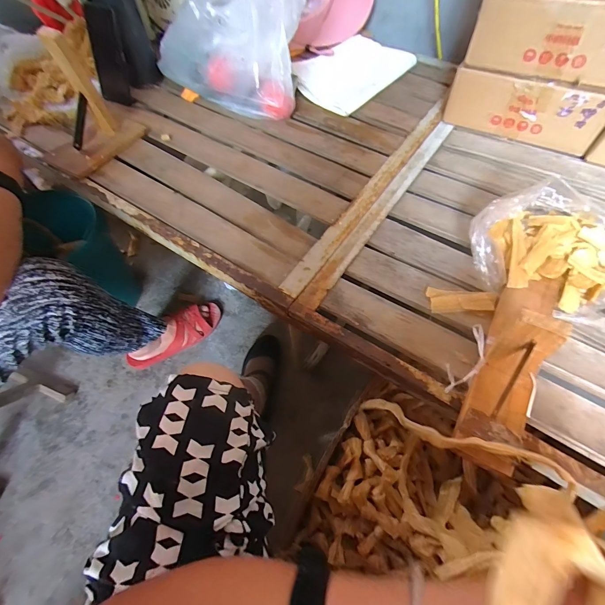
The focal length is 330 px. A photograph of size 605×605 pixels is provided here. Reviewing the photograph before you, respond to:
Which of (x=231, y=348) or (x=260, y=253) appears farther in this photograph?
(x=231, y=348)

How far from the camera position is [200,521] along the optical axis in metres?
0.297

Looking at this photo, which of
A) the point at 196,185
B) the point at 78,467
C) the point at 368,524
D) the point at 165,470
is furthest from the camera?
the point at 78,467

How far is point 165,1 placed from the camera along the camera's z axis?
0.870 metres

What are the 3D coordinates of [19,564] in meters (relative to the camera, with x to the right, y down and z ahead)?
(-0.534, 0.495, 0.631)

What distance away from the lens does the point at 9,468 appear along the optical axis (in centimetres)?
70.4

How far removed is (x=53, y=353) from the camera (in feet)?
2.650

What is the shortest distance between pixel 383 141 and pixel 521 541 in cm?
69.7

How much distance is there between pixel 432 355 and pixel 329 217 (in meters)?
0.284

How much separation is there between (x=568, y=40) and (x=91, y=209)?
0.946m

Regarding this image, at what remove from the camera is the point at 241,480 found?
13.05 inches

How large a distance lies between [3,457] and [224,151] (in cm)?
79.9

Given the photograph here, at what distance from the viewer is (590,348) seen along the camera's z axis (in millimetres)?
416

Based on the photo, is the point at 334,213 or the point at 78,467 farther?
the point at 78,467

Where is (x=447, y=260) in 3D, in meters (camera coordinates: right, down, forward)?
(0.215, -0.063, 0.497)

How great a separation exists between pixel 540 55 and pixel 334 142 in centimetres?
36.2

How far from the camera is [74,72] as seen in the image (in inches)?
22.85

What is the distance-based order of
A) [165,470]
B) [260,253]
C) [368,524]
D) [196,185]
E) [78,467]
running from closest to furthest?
[165,470] < [368,524] < [260,253] < [196,185] < [78,467]

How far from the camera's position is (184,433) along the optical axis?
0.320 metres

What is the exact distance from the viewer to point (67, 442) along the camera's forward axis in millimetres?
732

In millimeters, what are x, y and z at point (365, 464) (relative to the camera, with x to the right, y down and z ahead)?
(89, 229, 473)

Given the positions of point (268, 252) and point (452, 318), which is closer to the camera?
point (452, 318)

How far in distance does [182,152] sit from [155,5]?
52.6 cm
